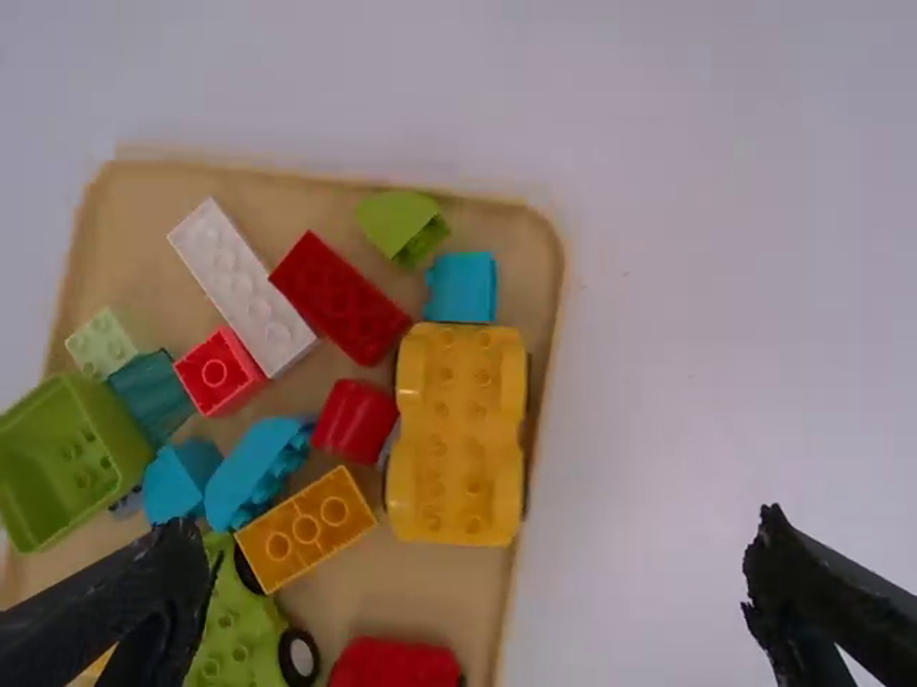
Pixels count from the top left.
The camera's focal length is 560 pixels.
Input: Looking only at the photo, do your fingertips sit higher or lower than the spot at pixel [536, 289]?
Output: lower
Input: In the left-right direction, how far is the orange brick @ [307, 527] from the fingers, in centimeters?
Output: 8 centimeters left
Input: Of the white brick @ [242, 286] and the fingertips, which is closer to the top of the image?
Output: the white brick @ [242, 286]
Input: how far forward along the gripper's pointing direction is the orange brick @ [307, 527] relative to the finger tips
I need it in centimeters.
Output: approx. 13 centimeters
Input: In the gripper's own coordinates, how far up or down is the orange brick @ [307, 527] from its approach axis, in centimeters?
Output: 12 centimeters down
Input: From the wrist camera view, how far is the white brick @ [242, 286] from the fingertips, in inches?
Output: approx. 9 inches
